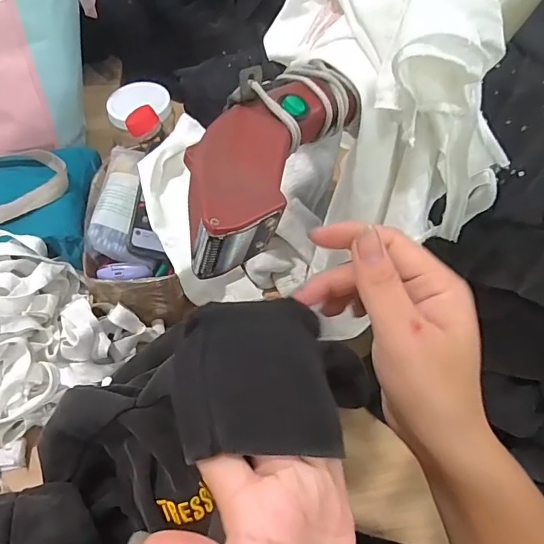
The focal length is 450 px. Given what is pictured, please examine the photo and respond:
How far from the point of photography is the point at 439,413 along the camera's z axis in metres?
0.231

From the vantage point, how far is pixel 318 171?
54.6cm

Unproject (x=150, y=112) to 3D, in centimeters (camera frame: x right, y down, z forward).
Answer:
(-16.0, -20.4, 57.6)

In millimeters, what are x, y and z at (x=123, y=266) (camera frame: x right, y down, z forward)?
(-171, -5, 499)

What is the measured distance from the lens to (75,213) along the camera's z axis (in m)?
0.515

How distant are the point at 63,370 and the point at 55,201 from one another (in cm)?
20.5

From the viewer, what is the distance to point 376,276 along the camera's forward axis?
23.6cm

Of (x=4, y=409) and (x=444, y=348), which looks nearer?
(x=444, y=348)

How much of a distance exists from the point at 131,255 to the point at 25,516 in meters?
0.290

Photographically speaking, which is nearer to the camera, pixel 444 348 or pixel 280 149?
pixel 444 348

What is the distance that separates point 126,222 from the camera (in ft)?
1.742

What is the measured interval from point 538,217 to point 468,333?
0.819ft

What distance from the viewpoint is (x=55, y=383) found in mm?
439

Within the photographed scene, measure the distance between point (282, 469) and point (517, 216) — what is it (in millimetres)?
352

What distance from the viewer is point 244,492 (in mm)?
189

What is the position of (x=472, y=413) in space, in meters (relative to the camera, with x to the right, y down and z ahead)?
(0.099, 0.072, 0.241)

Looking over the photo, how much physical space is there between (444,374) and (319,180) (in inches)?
14.12

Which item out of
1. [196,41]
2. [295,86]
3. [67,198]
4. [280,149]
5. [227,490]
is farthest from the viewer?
[196,41]

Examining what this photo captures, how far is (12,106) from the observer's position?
542mm

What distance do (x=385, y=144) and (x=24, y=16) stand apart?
0.444 metres

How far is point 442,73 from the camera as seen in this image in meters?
0.328

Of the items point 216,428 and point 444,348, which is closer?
point 216,428

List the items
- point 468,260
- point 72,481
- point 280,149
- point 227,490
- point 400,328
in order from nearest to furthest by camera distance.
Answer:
point 227,490
point 400,328
point 280,149
point 72,481
point 468,260
